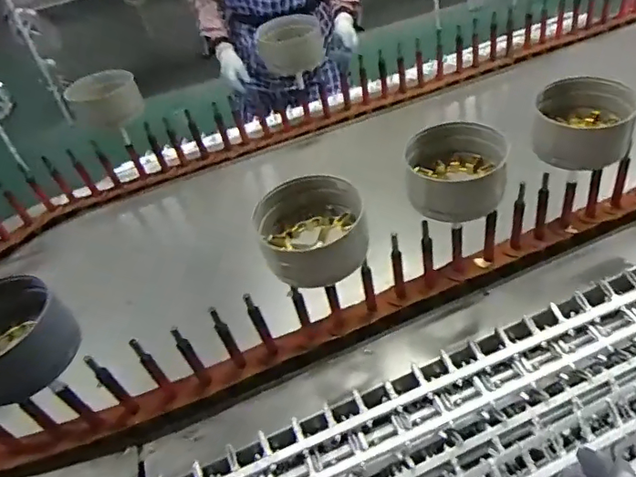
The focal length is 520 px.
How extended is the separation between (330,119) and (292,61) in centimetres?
19.1

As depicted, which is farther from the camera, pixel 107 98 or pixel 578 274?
pixel 107 98

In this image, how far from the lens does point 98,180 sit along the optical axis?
4.171 ft

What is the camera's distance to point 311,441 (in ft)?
2.26

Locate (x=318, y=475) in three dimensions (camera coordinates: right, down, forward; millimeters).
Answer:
(2, 312, 666)

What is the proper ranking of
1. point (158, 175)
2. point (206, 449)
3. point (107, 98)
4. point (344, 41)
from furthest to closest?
point (344, 41)
point (158, 175)
point (107, 98)
point (206, 449)

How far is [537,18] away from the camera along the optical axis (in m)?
1.41

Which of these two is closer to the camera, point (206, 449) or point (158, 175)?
point (206, 449)

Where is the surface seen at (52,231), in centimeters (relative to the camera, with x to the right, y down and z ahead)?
(-57.8, -1.1, 121.8)

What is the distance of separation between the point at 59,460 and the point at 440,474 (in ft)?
1.74

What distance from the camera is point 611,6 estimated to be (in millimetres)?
1432

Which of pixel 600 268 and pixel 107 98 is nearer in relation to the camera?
pixel 600 268

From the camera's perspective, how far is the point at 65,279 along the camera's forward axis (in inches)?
44.95

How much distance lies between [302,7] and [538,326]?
4.498 ft

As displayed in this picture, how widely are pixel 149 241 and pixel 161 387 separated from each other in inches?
21.54

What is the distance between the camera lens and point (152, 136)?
1.27 meters

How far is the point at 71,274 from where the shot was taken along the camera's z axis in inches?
45.41

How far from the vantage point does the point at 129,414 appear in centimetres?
73.5

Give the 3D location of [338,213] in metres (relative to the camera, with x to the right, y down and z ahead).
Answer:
(0.030, -0.032, 0.712)

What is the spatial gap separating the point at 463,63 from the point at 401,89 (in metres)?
0.19

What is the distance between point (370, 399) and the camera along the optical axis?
73.6 centimetres

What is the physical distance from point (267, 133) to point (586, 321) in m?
0.85

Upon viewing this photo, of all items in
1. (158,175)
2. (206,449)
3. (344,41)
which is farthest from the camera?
(344,41)
